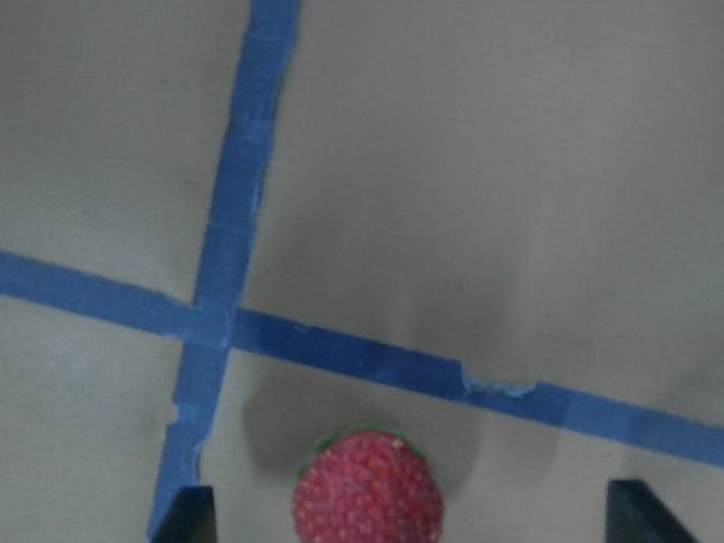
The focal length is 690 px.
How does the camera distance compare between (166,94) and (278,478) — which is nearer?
(166,94)

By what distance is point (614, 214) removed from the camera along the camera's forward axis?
0.14 meters

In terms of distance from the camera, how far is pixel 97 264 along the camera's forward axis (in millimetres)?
141

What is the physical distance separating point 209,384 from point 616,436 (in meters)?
0.09

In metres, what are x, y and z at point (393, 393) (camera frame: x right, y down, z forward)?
(0.007, 0.027, 0.150)

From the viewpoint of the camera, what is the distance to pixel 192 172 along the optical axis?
13.4 cm

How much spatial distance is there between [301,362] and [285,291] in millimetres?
17

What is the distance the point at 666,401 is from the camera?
14.9 cm

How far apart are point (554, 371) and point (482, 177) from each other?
0.04m

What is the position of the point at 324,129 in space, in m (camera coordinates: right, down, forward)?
(-0.007, -0.027, 0.131)

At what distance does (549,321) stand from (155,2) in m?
0.10

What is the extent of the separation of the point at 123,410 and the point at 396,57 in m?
0.10

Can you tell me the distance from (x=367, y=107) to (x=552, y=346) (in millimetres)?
63

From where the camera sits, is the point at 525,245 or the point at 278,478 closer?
the point at 525,245

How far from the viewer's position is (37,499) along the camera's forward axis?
163 millimetres

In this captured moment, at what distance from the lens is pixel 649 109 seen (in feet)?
0.42

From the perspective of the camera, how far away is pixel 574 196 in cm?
13.4

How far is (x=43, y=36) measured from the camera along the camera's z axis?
0.13 metres

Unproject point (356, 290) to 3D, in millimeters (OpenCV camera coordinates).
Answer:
(-1, 4, 142)

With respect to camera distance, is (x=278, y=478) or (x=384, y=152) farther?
(x=278, y=478)

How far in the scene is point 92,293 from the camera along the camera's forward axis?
0.471ft
